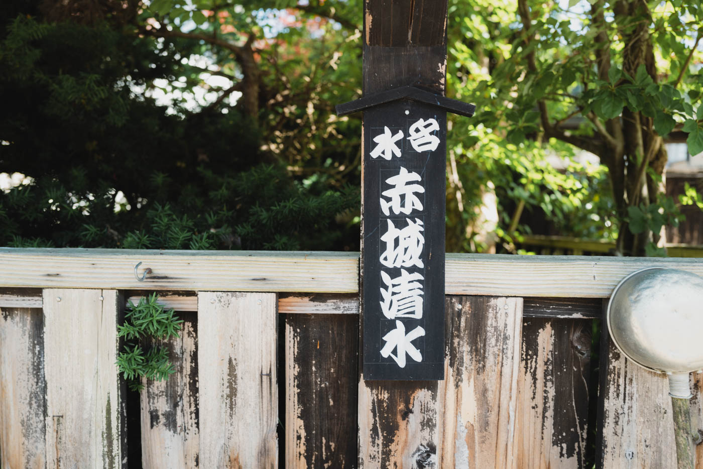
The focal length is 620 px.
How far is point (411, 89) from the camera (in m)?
0.844
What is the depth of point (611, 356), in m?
0.891
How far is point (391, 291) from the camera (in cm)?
85.5
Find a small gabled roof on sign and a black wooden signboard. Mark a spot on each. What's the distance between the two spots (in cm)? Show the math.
Small gabled roof on sign: pixel (406, 95), depth ≈ 84.4 cm
Black wooden signboard: pixel (404, 231), depth ≈ 85.4 cm
Offset across the image ≈ 18.7 cm
Depth offset = 85.4 - 84.4 = 1.0 cm
Total distance = √(offset across the image² + depth offset²) = √(18.7² + 1.0²) = 18.7 cm
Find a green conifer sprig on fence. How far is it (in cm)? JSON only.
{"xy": [143, 336], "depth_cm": 92.8}
